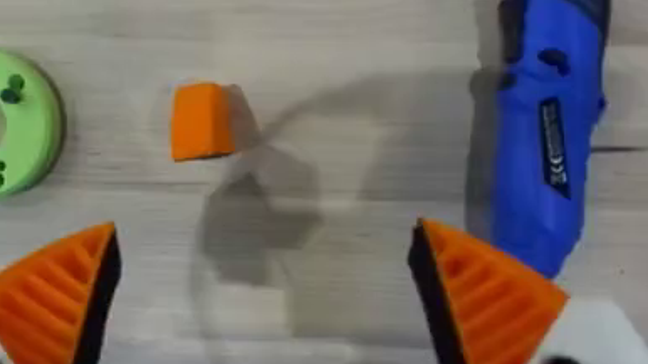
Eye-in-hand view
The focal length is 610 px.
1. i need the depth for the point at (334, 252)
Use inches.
~14.5 inches
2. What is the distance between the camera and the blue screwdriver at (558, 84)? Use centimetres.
~32.7 centimetres
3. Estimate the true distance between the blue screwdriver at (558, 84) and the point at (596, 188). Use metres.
~0.080 metres
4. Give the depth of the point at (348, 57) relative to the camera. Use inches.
~14.3 inches
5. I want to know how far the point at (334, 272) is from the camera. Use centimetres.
~37.0 centimetres
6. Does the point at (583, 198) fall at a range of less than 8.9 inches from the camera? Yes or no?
No
